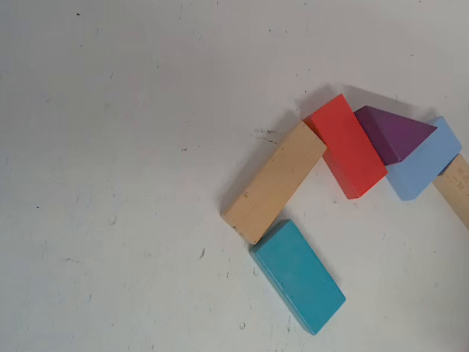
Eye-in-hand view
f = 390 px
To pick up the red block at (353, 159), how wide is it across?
0.033 m
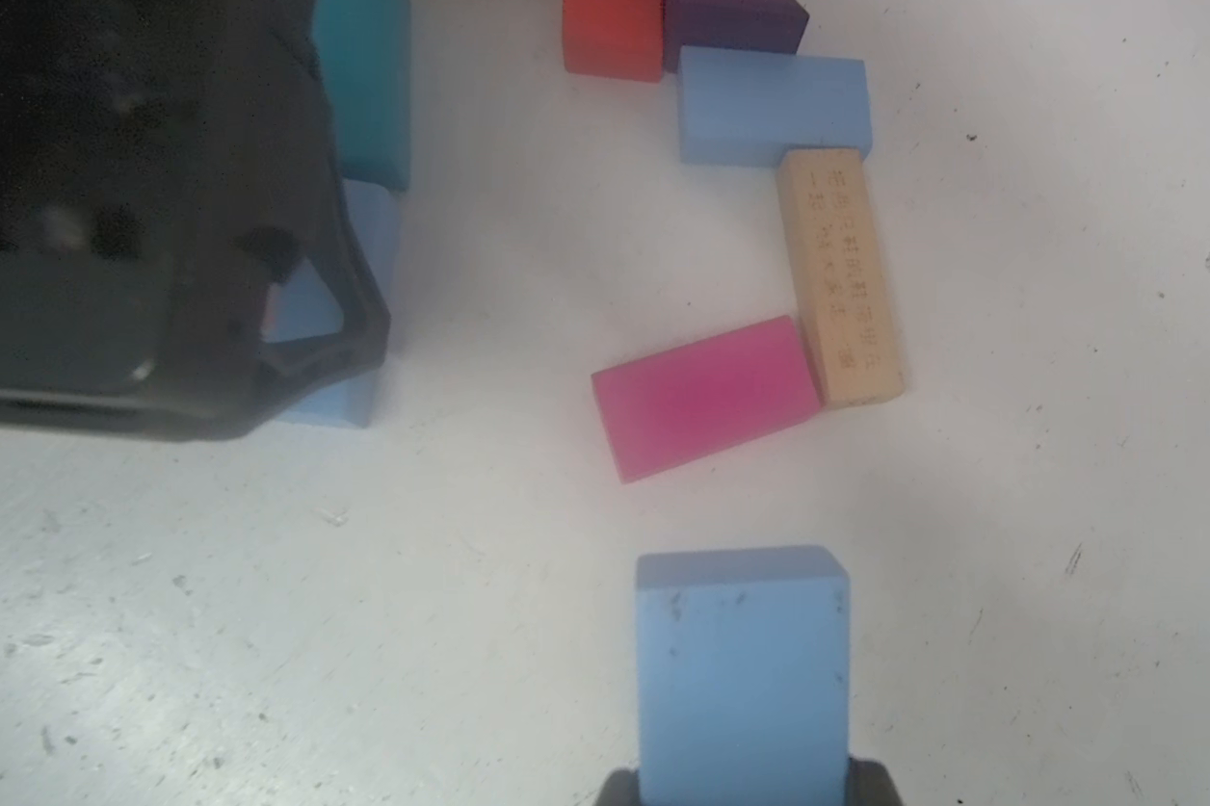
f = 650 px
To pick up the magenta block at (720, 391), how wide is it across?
0.028 m
